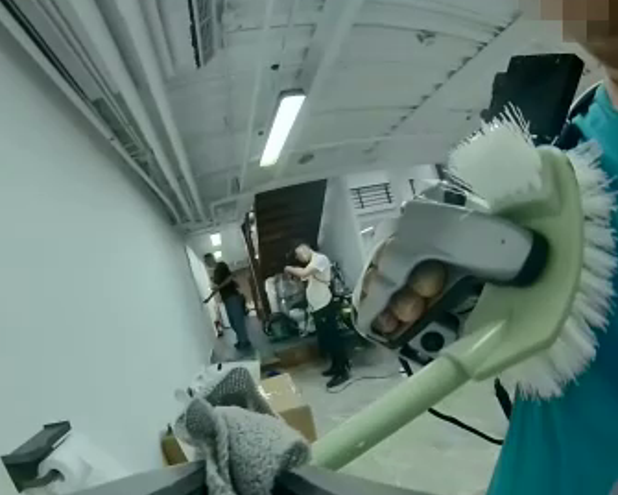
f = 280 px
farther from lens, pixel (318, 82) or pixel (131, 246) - pixel (318, 82)
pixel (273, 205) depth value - 15 feet
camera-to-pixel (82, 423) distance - 2 feet
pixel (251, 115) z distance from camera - 8 feet
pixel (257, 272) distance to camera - 15 feet
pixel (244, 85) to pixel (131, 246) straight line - 5 feet
